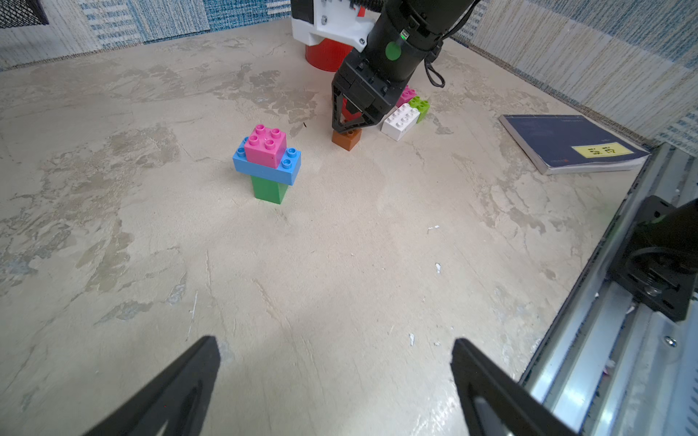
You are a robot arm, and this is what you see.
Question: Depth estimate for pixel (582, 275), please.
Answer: Estimated at 284 mm.

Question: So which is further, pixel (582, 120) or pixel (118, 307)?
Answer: Pixel (582, 120) is further away.

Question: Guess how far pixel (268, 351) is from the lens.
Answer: Depth: 205 mm.

